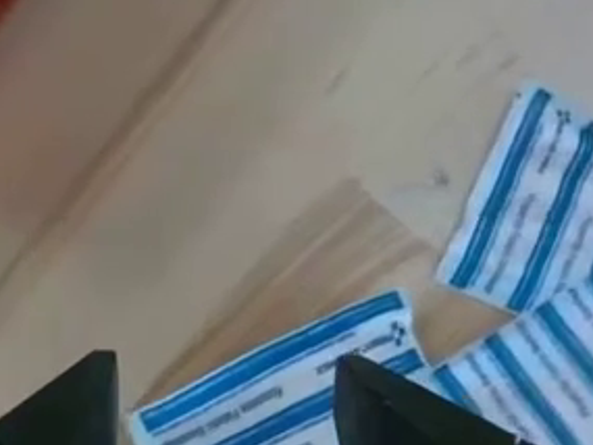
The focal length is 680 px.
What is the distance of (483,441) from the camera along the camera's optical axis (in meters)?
0.079

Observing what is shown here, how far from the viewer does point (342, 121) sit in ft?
0.642

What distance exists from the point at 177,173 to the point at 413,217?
66 millimetres

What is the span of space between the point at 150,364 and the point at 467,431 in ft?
0.413

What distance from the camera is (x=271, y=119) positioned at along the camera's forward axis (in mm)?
195

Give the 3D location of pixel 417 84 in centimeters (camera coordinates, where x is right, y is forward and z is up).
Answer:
(3.2, 19.7, 3.8)

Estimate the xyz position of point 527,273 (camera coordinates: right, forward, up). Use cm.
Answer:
(6.0, 19.3, -1.4)

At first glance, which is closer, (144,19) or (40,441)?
(40,441)

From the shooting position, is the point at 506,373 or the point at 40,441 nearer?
the point at 40,441

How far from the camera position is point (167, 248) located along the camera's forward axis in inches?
7.55

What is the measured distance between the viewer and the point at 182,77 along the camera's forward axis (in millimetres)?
195

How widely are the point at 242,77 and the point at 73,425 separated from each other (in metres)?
0.139

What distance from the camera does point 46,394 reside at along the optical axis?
82 mm

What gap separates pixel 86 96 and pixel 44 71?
0.60 inches

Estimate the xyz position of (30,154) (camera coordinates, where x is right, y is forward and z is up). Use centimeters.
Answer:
(-7.9, 19.2, 2.1)

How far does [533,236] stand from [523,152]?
0.022m

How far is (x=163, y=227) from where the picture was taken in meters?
0.192

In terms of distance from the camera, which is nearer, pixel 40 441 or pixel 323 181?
pixel 40 441

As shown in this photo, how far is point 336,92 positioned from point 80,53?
75 millimetres

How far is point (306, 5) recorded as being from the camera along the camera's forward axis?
197 millimetres

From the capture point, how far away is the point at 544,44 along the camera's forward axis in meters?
0.199
